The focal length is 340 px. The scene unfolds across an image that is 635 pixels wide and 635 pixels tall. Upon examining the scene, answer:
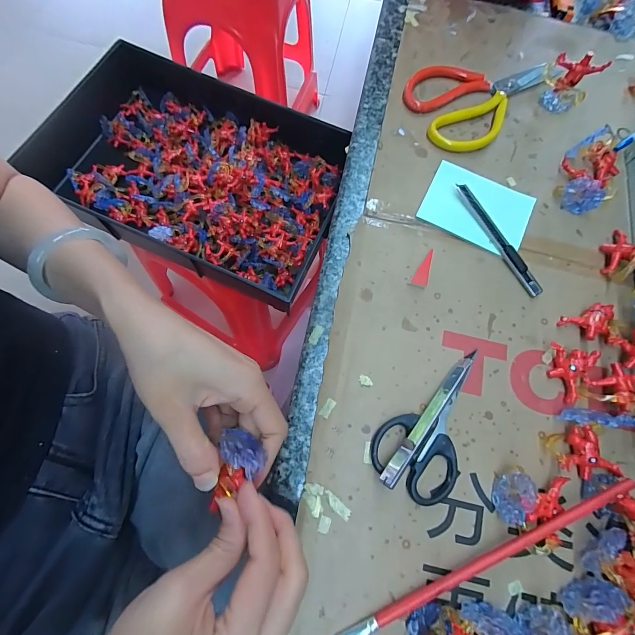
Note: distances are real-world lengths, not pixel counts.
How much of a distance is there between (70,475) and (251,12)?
1.059 metres

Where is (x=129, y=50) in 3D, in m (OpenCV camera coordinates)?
(-0.337, -0.478, 0.614)

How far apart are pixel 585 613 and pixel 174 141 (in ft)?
2.573

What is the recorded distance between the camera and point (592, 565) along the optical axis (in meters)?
0.238

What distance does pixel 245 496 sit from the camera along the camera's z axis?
0.194 metres

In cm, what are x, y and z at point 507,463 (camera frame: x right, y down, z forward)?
(15.1, 11.6, 27.2)

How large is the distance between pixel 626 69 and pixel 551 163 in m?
0.197

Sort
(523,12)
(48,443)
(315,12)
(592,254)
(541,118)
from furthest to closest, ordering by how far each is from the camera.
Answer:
(315,12)
(523,12)
(541,118)
(592,254)
(48,443)

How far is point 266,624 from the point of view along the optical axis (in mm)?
166

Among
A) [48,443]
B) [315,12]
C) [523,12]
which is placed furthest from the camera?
[315,12]

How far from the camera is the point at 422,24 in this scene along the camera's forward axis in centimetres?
41.6

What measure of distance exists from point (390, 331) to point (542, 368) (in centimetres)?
13.7

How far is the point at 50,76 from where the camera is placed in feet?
5.393

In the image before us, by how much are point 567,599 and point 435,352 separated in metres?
0.190

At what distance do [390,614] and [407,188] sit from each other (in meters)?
0.346

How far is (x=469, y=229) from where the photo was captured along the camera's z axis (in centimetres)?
32.4

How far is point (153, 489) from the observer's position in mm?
337

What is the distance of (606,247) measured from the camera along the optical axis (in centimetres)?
33.2

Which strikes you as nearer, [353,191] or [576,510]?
[576,510]

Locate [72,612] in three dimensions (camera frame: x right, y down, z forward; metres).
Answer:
(-0.225, 0.270, 0.314)

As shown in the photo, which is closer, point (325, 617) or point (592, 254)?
point (325, 617)

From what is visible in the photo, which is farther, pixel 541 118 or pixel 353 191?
pixel 541 118

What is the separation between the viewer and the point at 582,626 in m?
0.227
